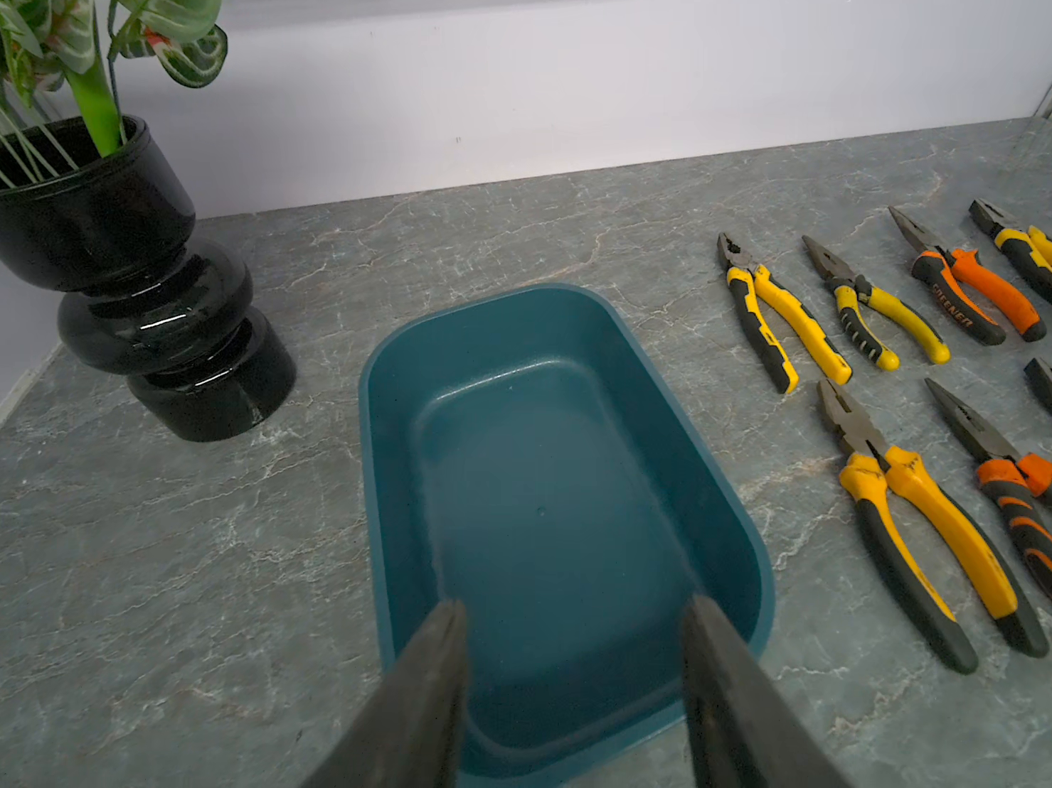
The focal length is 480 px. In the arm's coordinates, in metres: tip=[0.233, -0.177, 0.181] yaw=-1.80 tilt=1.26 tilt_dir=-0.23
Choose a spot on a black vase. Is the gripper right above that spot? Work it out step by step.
Black vase: pixel (90, 232)
Going straight down, the gripper lands at: (572, 761)
Offset right in the picture ≈ -0.244 m
Offset up in the picture ≈ 0.186 m
Picture right, in the arm's axes = (cos(yaw), sin(yaw)) = (cos(-1.80), sin(-1.80)) = (-0.227, -0.974)
Picture up, in the arm's axes = (-sin(yaw), cos(yaw)) = (0.974, -0.227)
Move = offset right · picture right + offset up · picture up = -0.244 · (-0.227, -0.974) + 0.186 · (0.974, -0.227) = (0.237, 0.195) m
New position = tip + move = (0.233, -0.177) + (0.237, 0.195) = (0.470, 0.018) m
Length of the move = √(0.237² + 0.195²) = 0.307 m
Lined up (within 0.02 m)? 0.307 ≥ 0.02, so no
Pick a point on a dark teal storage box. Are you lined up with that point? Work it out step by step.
Dark teal storage box: pixel (555, 505)
Going straight down, the gripper lands at: (572, 761)
Offset right in the picture ≈ -0.009 m
Offset up in the picture ≈ 0.116 m
Picture right, in the arm's axes = (cos(yaw), sin(yaw)) = (cos(-1.80), sin(-1.80)) = (-0.227, -0.974)
Picture up, in the arm's axes = (-sin(yaw), cos(yaw)) = (0.974, -0.227)
Move = offset right · picture right + offset up · picture up = -0.009 · (-0.227, -0.974) + 0.116 · (0.974, -0.227) = (0.115, -0.018) m
New position = tip + move = (0.233, -0.177) + (0.115, -0.018) = (0.348, -0.195) m
Length of the move = √(0.115² + (-0.018)²) = 0.116 m
Lined up (within 0.02 m)? 0.116 ≥ 0.02, so no
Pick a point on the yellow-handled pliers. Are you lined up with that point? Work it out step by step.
Yellow-handled pliers: pixel (750, 277)
Going straight down, the gripper lands at: (572, 761)
Offset right in the picture ≈ 0.158 m
Offset up in the picture ≈ 0.302 m
Picture right, in the arm's axes = (cos(yaw), sin(yaw)) = (cos(-1.80), sin(-1.80)) = (-0.227, -0.974)
Picture up, in the arm's axes = (-sin(yaw), cos(yaw)) = (0.974, -0.227)
Move = offset right · picture right + offset up · picture up = 0.158 · (-0.227, -0.974) + 0.302 · (0.974, -0.227) = (0.258, -0.222) m
New position = tip + move = (0.233, -0.177) + (0.258, -0.222) = (0.491, -0.399) m
Length of the move = √(0.258² + (-0.222)²) = 0.340 m
Lined up (within 0.02 m)? 0.340 ≥ 0.02, so no
